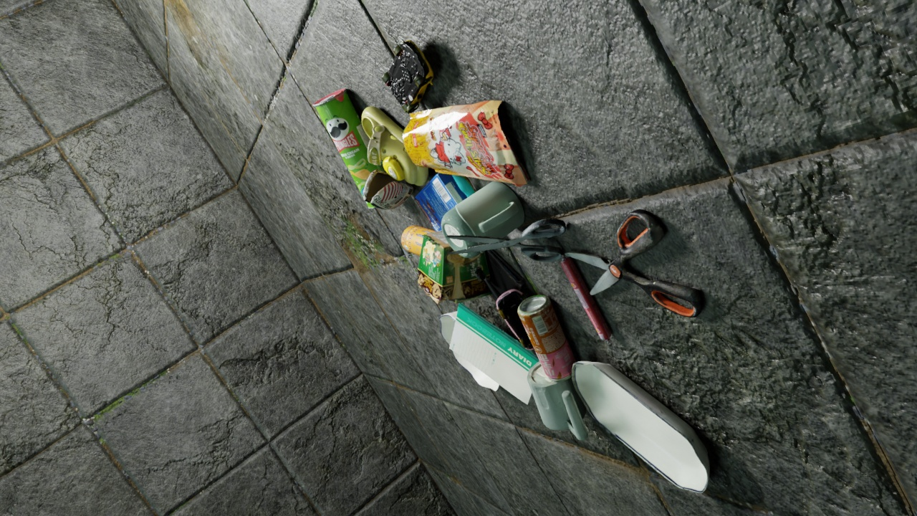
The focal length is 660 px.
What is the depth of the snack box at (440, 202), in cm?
117.9
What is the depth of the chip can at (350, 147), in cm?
130.9
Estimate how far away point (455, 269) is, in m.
1.126
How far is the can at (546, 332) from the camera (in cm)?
110.7
